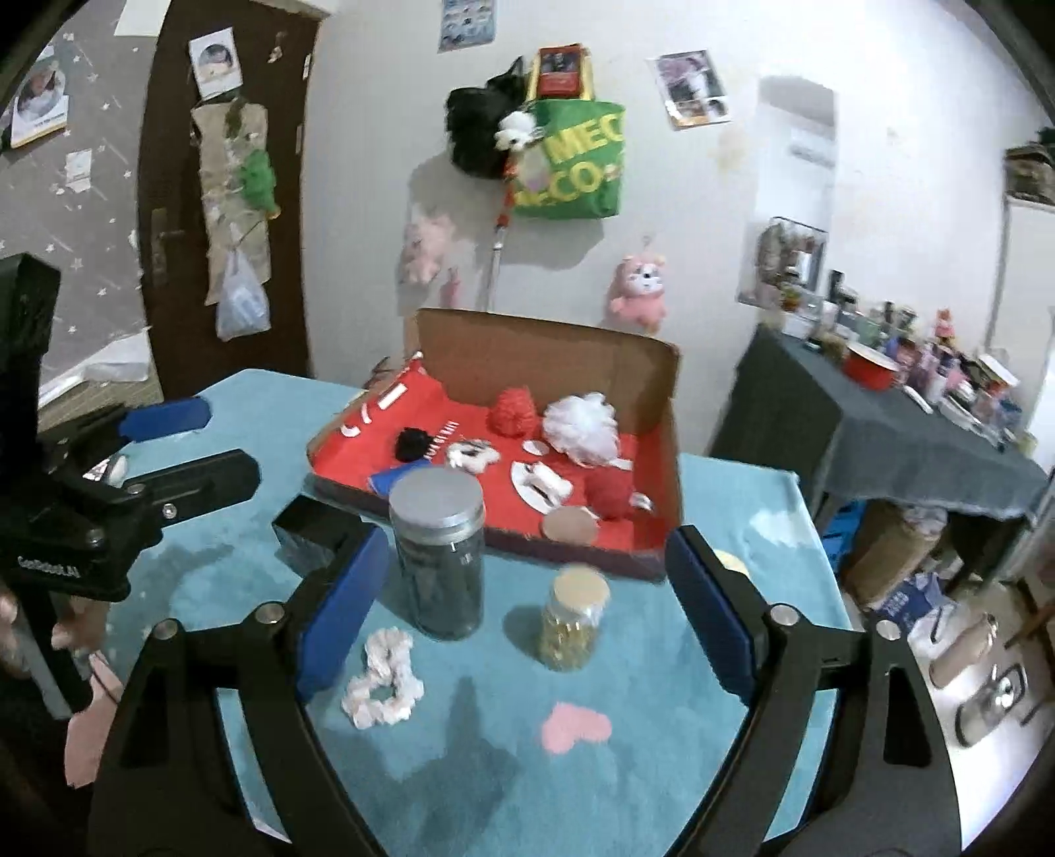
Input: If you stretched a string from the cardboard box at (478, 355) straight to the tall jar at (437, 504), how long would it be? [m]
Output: 0.359 meters.
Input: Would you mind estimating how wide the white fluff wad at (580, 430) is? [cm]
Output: 8.8 centimeters.
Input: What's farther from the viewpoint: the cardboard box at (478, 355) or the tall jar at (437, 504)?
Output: The cardboard box.
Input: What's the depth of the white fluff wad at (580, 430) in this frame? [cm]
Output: 46.2 centimeters.
